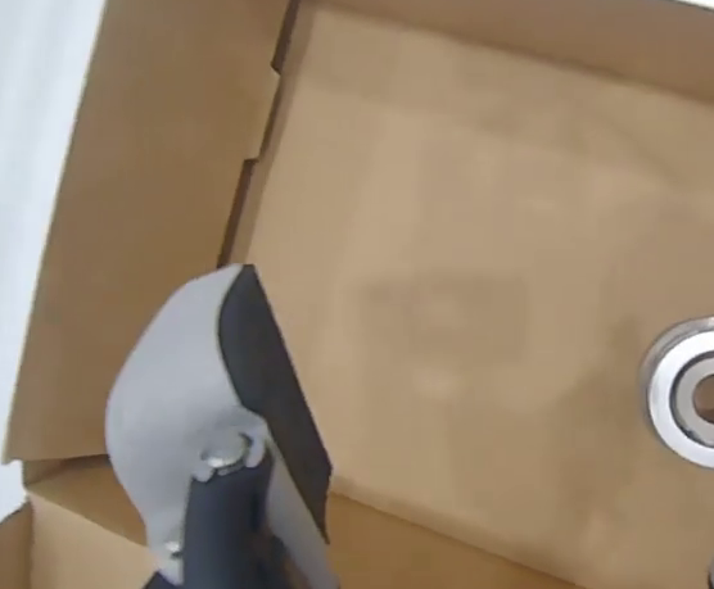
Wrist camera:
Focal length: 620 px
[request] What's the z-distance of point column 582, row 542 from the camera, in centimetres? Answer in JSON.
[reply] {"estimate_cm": 23.5}
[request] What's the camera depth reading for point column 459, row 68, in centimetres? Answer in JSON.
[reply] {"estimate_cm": 24.8}
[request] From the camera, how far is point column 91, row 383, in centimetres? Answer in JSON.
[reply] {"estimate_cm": 25.8}
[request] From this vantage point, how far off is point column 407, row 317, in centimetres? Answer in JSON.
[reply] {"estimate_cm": 26.1}
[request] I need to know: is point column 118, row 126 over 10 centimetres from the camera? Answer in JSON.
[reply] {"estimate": true}
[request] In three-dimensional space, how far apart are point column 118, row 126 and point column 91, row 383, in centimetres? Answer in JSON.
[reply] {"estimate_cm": 9.8}
